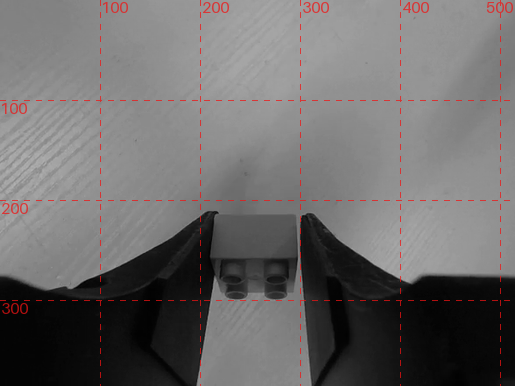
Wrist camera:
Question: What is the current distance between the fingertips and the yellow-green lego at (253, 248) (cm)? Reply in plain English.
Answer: The yellow-green lego at (253, 248) is located 2.5 centimetres from the end effector's fingertips.

